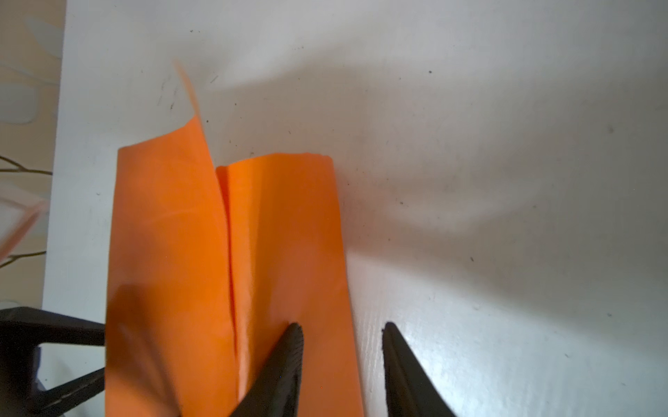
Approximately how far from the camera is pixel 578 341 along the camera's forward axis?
107 millimetres

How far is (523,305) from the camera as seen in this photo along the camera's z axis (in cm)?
11.6

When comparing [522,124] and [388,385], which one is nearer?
[388,385]

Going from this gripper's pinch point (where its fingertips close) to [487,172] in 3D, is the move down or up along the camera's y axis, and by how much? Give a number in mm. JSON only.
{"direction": "up", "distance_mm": 66}

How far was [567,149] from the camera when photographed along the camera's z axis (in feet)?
0.362

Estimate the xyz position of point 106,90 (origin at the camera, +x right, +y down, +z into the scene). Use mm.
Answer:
(-310, -139, 307)

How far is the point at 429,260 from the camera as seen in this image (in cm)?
13.5

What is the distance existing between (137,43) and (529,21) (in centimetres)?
38.3

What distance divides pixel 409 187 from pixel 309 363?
10.5 centimetres

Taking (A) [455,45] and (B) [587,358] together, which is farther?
(A) [455,45]

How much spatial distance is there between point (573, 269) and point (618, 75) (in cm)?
8.4

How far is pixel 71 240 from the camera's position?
0.342m

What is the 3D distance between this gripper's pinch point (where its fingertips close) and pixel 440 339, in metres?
0.071

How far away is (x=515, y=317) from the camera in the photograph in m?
0.117

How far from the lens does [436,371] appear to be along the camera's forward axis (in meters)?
0.132

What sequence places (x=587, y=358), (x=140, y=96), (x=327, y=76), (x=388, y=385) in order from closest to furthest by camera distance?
(x=388, y=385)
(x=587, y=358)
(x=327, y=76)
(x=140, y=96)

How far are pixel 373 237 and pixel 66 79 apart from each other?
1.747 ft

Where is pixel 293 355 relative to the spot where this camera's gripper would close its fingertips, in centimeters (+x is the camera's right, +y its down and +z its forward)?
(-1.5, -0.3, -1.7)

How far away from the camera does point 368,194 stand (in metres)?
0.150

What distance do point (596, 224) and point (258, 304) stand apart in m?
0.152

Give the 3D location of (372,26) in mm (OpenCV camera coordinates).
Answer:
(20, -108, 152)

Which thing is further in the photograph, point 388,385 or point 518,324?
point 518,324

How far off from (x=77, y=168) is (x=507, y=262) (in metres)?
0.522

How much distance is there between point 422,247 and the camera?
0.136m

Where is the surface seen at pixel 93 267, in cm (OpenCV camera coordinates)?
(-33.1, 8.0, 31.1)

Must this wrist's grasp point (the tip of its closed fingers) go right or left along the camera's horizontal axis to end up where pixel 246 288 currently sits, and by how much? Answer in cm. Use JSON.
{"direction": "left", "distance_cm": 3.7}

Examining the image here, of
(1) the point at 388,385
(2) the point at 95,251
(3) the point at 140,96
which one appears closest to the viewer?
(1) the point at 388,385
